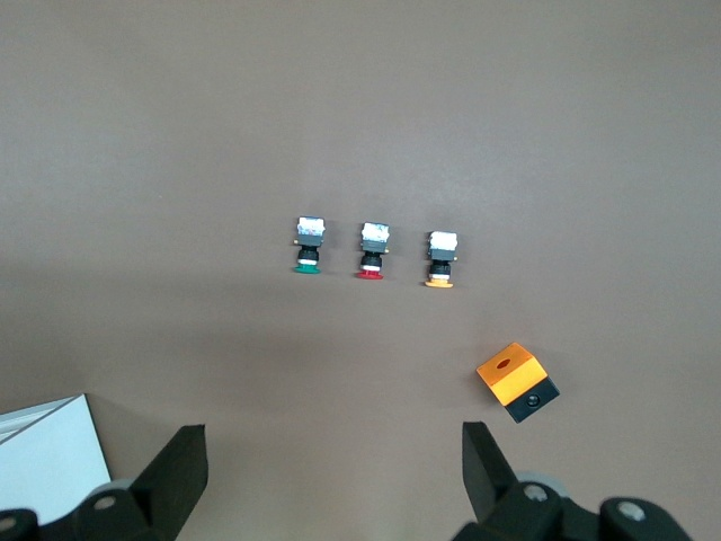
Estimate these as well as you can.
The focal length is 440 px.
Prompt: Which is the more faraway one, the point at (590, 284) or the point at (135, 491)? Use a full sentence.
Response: For the point at (590, 284) versus the point at (135, 491), the deeper object is the point at (590, 284).

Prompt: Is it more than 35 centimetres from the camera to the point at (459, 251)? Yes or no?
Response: yes

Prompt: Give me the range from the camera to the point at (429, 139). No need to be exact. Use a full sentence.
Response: The point at (429, 139) has a depth from the camera of 61 centimetres.

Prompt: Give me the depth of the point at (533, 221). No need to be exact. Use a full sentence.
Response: In this image, the depth of the point at (533, 221) is roughly 62 centimetres.

